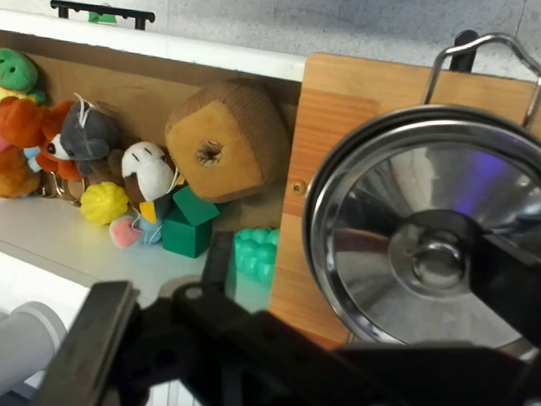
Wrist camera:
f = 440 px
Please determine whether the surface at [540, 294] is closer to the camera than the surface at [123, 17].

Yes

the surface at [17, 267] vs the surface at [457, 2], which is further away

The surface at [457, 2]

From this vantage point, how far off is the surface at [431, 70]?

176 mm

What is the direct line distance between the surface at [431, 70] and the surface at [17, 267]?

300 mm

